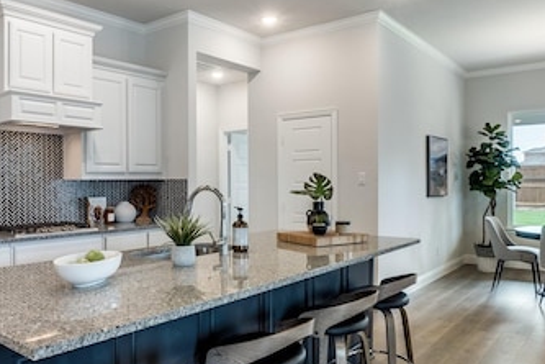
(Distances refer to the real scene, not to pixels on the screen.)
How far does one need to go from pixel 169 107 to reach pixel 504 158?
4.92 metres

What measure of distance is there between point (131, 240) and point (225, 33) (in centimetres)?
243

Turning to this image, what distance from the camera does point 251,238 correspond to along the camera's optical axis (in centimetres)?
355

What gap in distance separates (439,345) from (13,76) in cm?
390

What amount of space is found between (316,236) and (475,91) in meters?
5.85

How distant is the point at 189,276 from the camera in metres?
2.10

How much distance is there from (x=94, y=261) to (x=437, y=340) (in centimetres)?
325

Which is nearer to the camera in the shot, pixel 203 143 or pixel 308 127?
pixel 308 127

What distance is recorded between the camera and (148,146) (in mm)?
4754

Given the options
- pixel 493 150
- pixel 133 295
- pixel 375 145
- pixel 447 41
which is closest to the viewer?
pixel 133 295

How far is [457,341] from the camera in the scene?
418cm

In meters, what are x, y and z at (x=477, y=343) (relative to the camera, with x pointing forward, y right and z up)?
(4.15, 1.60, -1.29)

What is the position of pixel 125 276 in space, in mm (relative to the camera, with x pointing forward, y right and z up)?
(2081, -654, -415)

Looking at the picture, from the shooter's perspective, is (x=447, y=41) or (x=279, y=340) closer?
(x=279, y=340)

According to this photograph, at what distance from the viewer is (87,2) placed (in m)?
4.30

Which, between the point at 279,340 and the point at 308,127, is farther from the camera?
the point at 308,127

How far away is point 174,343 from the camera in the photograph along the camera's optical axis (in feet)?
6.55

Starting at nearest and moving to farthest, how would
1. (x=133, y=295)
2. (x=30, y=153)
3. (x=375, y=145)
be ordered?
(x=133, y=295)
(x=30, y=153)
(x=375, y=145)

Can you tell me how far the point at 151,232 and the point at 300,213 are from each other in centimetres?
173

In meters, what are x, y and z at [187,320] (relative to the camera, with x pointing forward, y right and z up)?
(2.06, -0.37, -0.59)

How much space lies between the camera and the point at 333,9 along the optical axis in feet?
15.9

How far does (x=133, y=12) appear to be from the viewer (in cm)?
461

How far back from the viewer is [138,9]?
14.9 feet
